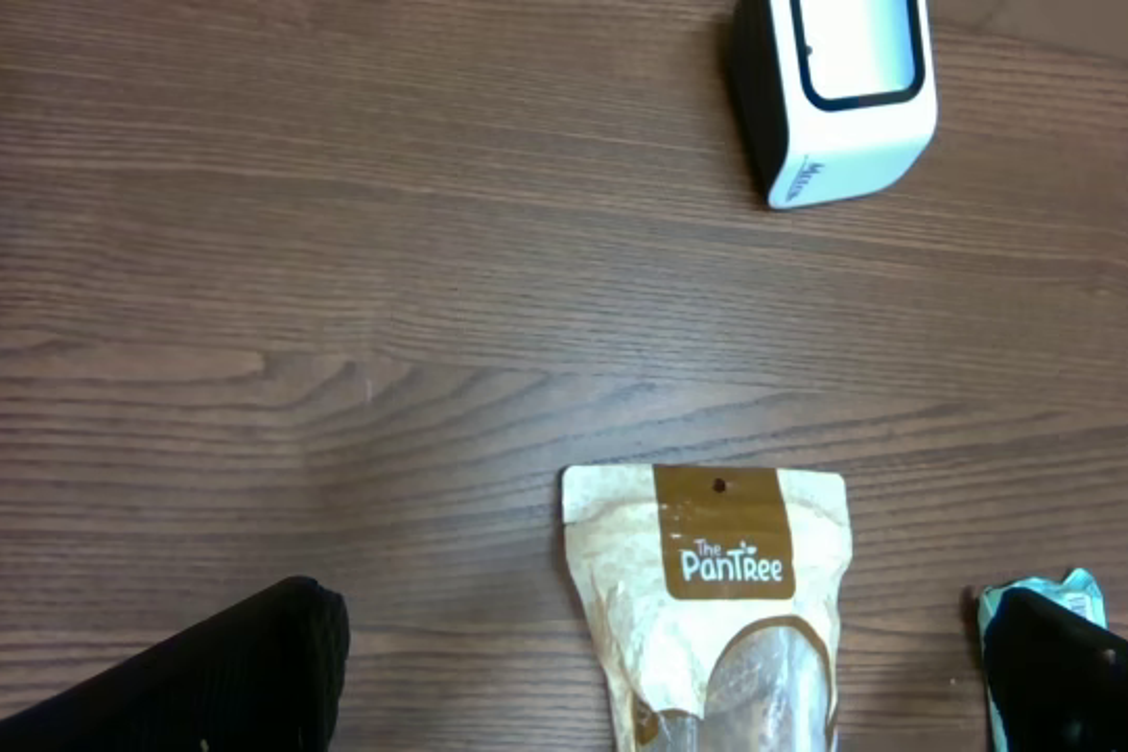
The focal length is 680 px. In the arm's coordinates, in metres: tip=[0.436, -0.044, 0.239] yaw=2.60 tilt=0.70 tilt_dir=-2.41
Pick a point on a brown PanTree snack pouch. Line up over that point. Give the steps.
Brown PanTree snack pouch: pixel (707, 546)
Going straight down, the gripper lands at: (534, 548)
Gap right in the picture ≈ 0.076 m
Gap up in the picture ≈ 0.003 m
Picture right, in the arm's axes = (cos(yaw), sin(yaw)) = (cos(2.60), sin(2.60)) = (-0.857, 0.516)
Picture up, in the arm's axes = (-sin(yaw), cos(yaw)) = (-0.516, -0.857)
Move = gap right × picture right + gap up × picture up = 0.076 × (-0.857, 0.516) + 0.003 × (-0.516, -0.857) = (-0.067, 0.037) m
Goal = tip + move = (0.436, -0.044) + (-0.067, 0.037) = (0.369, -0.007) m
Distance to move = √((-0.067)² + 0.037²) = 0.077 m
Lined up already (within 0.02 m)? 0.077 ≥ 0.02, so no
